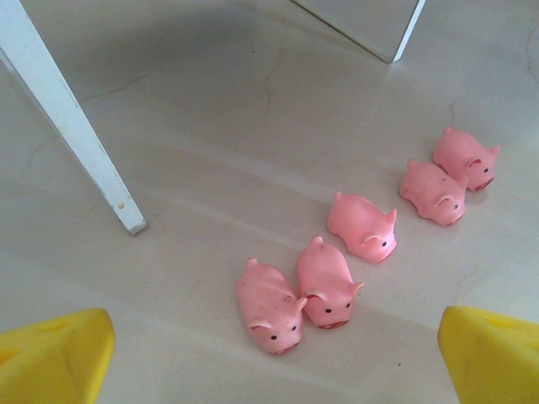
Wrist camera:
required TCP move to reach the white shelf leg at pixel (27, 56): Left 84 millimeters, up 68 millimeters and forward 51 millimeters.
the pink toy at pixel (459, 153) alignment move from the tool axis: Right 134 millimeters and up 1 millimeter.
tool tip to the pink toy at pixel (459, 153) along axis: 160 millimeters.
